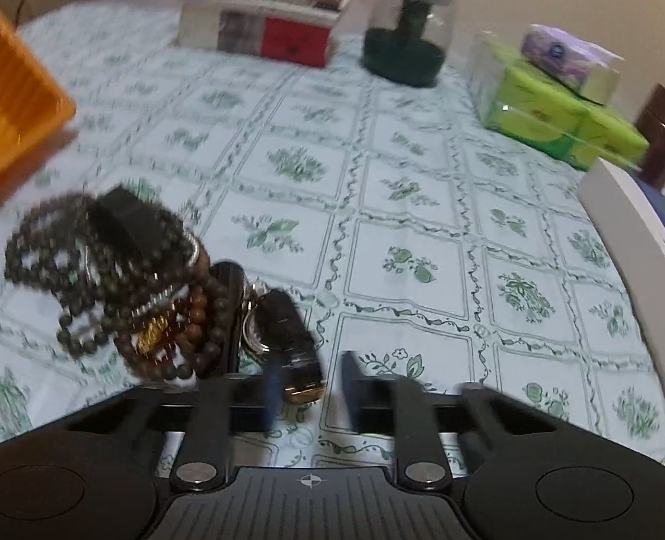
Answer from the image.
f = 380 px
Query: distance from camera to the spot at (521, 417)?
A) 3.8 centimetres B) 27.4 centimetres C) 14.1 centimetres D) 7.3 centimetres
Result: D
Query: i need the depth for the spot at (47, 356)
A) 16.3 centimetres B) 47.6 centimetres C) 81.4 centimetres D) 27.8 centimetres
Result: A
Query: What's the range from the camera to the spot at (217, 211)?
A) 41.5 centimetres B) 26.2 centimetres
Result: B
Query: what is distance between the spot at (47, 356) and the spot at (353, 122)
A) 18.7 centimetres B) 34.0 centimetres C) 5.6 centimetres D) 10.3 centimetres
Result: B
Query: depth from camera for the spot at (129, 79)
A) 37.6 centimetres B) 76.5 centimetres
Result: A
Query: Which of the two, the spot at (285, 218) or the spot at (542, 190), is further from the camera?
A) the spot at (285, 218) B) the spot at (542, 190)
Result: B
Query: What's the camera depth reading for the spot at (353, 122)?
A) 37.9 centimetres B) 78.9 centimetres
Result: A
